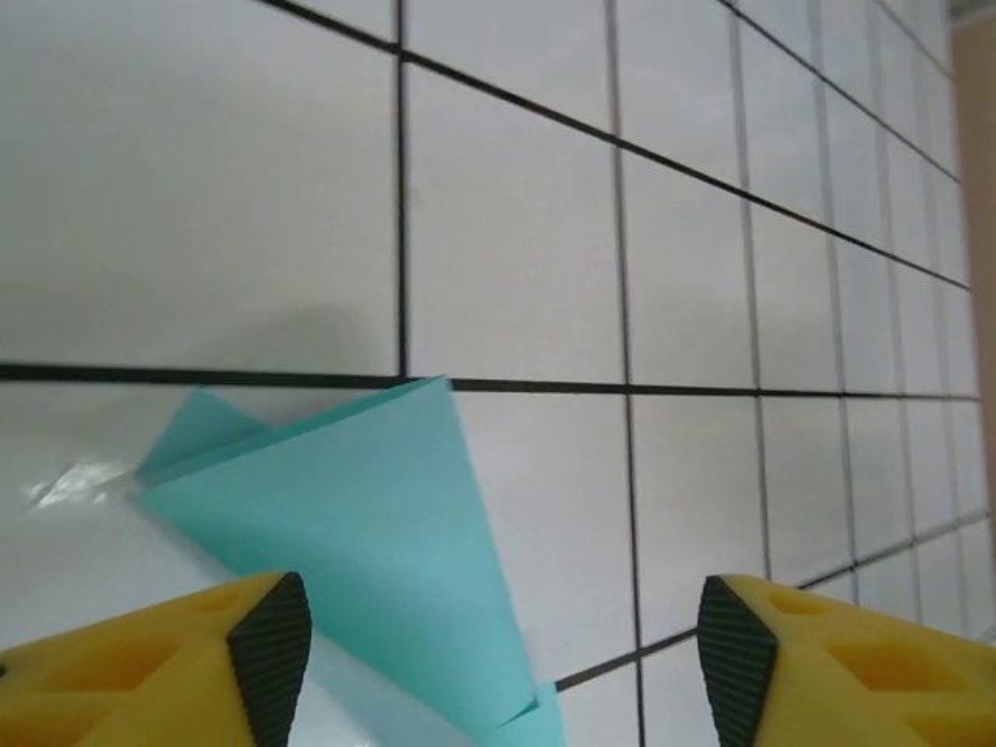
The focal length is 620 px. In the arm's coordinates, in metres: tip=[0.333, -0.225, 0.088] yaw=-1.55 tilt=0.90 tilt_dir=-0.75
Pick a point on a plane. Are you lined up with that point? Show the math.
Plane: at (346, 537)
Where the gripper would land if lowered straight down: (330, 557)
Offset right in the image ≈ 0.003 m
Offset up in the image ≈ 0.004 m
Image right, in the arm's axes = (cos(yaw), sin(yaw)) = (cos(-1.55), sin(-1.55)) = (0.021, -1.000)
Image up, in the arm's axes = (-sin(yaw), cos(yaw)) = (1.000, 0.021)
Move = offset right * image right + offset up * image up = 0.003 * (0.021, -1.000) + 0.004 * (1.000, 0.021) = (0.004, -0.003) m
Goal = tip + move = (0.333, -0.225) + (0.004, -0.003) = (0.337, -0.228) m
Length of the move = sqrt(0.004^2 + (-0.003)^2) = 0.005 m
Lined up (within 0.02 m)? 0.005 < 0.02, so yes
